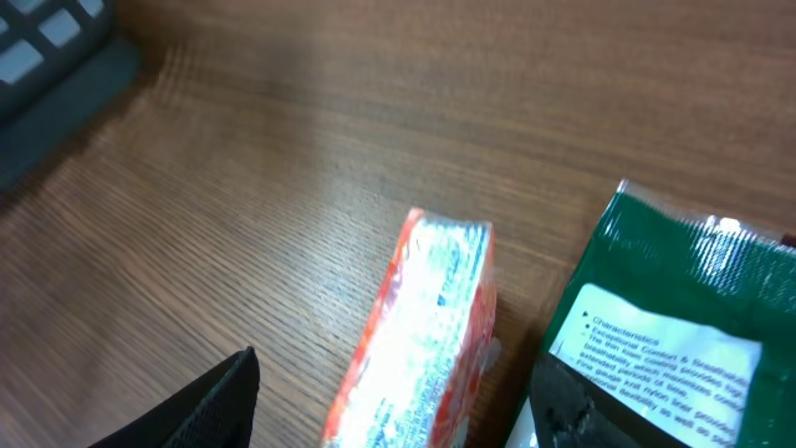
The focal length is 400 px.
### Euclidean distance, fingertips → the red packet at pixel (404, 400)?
0.7 centimeters.

